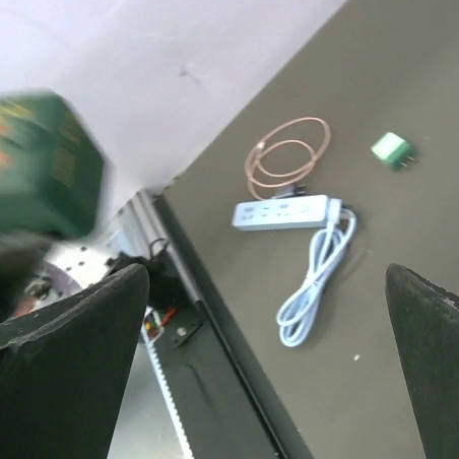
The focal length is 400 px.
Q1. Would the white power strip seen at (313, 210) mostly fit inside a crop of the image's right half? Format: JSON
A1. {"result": "yes"}

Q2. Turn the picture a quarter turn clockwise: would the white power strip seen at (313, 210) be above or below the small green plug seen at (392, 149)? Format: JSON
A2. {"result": "above"}

